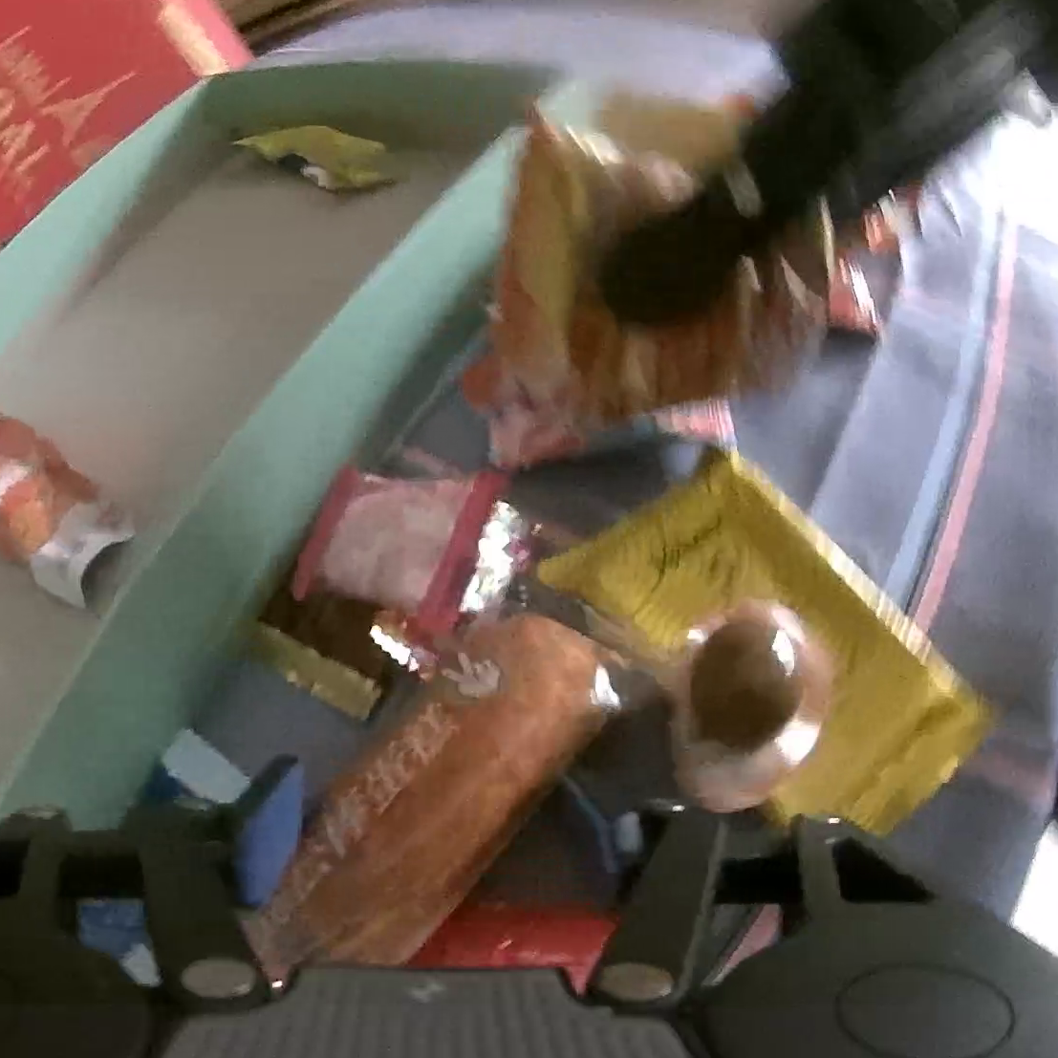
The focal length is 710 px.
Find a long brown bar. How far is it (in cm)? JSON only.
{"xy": [457, 782], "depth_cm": 13.4}
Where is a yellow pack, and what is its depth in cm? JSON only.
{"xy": [801, 581], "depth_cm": 15.9}
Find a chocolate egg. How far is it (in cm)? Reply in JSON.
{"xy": [748, 705], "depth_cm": 14.3}
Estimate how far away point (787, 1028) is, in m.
0.048
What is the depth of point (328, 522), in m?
0.201
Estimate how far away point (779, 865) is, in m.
0.083
